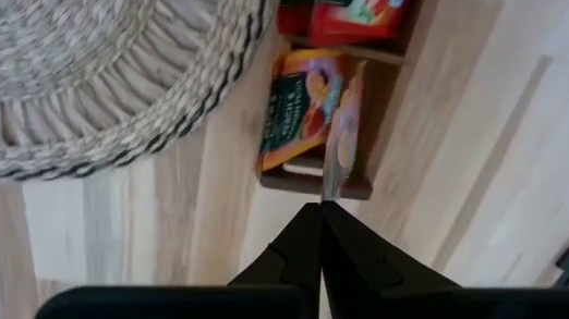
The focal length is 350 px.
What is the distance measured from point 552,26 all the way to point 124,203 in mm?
337

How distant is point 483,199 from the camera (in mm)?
301

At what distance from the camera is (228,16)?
0.718ft

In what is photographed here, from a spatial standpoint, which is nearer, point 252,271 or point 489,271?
point 252,271

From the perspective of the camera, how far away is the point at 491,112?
262 millimetres

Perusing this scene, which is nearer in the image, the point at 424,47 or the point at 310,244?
the point at 310,244

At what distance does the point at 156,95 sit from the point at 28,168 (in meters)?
0.114

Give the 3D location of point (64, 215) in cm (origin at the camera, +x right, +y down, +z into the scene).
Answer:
(-17.7, 4.5, 28.5)

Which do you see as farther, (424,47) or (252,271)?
(424,47)

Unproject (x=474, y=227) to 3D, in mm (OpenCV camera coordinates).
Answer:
(172, 61, 315)

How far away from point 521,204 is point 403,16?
0.715ft

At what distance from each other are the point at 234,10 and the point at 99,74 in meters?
0.099

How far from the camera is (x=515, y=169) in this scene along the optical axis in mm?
287

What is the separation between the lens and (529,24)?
233mm

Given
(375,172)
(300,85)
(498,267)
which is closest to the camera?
(300,85)

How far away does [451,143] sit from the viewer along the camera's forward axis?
27.3 centimetres

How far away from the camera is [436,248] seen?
325mm

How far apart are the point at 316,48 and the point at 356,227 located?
0.119 m

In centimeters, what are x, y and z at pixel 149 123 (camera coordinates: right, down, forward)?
(-9.4, -2.5, 24.8)

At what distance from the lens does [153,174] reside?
27.2cm

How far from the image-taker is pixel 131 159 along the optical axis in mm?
262

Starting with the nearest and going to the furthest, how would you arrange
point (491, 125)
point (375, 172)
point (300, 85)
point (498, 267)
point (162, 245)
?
point (300, 85), point (375, 172), point (491, 125), point (162, 245), point (498, 267)

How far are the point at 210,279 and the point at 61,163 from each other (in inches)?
6.25
